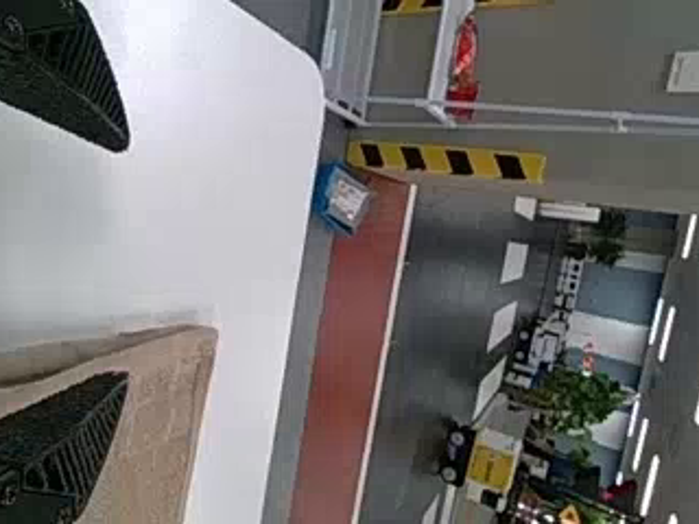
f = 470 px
**What's the depth of the spot at (398, 446) in this frame?
A. 301.6 in
B. 33.4 in
C. 144.8 in
D. 69.5 in**
C. 144.8 in

**How far from the camera would you say the spot at (62, 356) is?
A. 8.6 in
B. 16.3 in**
A. 8.6 in

**Estimate the true distance between the spot at (62, 356) and the spot at (293, 485).
A. 50.7 in
B. 93.1 in**
B. 93.1 in

**Tell me how far into the scene the spot at (579, 156) sits, measured from the camera.
A. 118.7 in
B. 65.2 in**
B. 65.2 in

**I'd like the distance from the camera to the spot at (302, 112).
A. 14.3 in
B. 25.4 in**
A. 14.3 in

**Which is farther from the spot the photo was taken from, the spot at (258, 276) or the spot at (293, 485)?
A. the spot at (293, 485)
B. the spot at (258, 276)**
A. the spot at (293, 485)

**From the viewpoint of this shot, is the spot at (285, 125) under 30 in away?
A. Yes
B. No**
A. Yes

